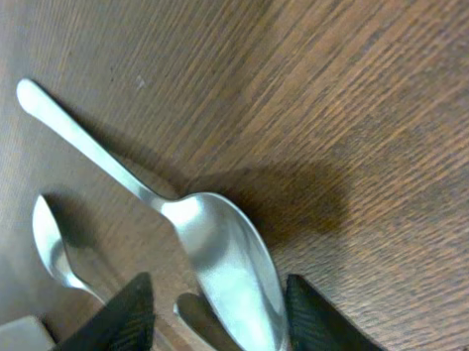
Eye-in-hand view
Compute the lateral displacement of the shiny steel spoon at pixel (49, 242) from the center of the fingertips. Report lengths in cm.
Left: 9.8cm.
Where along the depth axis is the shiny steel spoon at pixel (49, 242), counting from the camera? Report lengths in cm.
18.6cm.
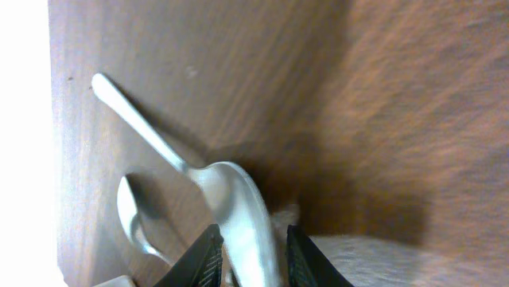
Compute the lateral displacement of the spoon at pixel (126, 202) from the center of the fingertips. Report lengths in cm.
Left: 9.1cm.
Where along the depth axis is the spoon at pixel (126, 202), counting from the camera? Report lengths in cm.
18.5cm.
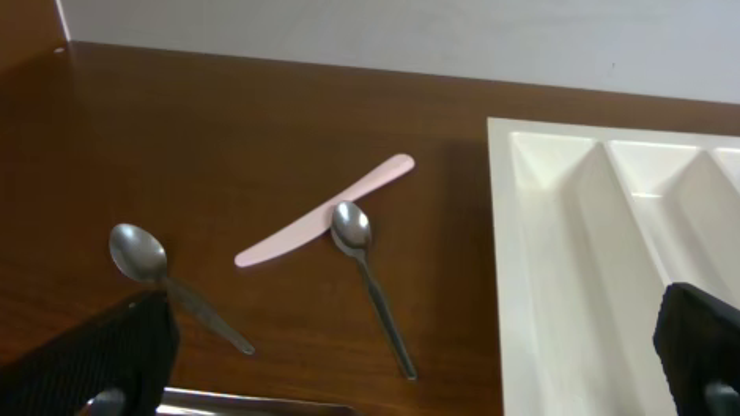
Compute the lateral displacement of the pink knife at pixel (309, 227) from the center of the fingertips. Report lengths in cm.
Left: 8.1cm.
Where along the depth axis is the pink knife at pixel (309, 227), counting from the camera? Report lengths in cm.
36.9cm.
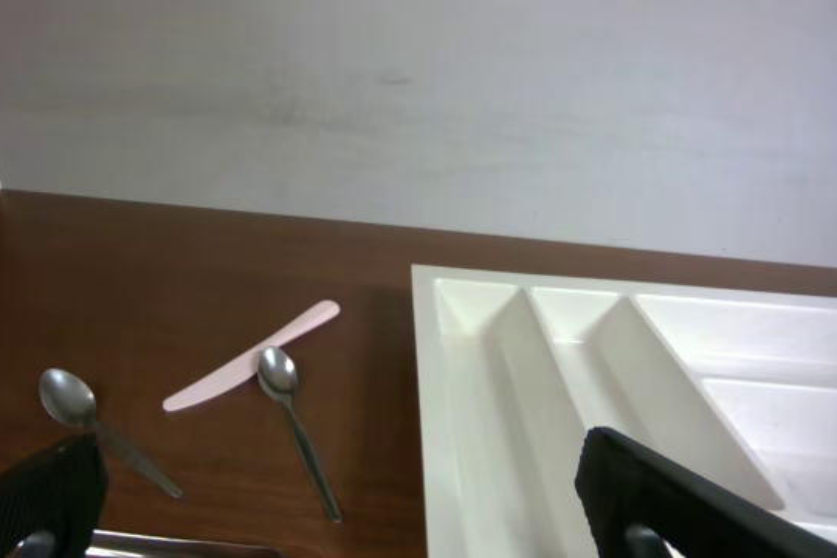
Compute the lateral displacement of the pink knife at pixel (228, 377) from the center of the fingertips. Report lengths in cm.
Left: 8.5cm.
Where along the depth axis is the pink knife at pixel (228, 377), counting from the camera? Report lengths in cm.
36.4cm.
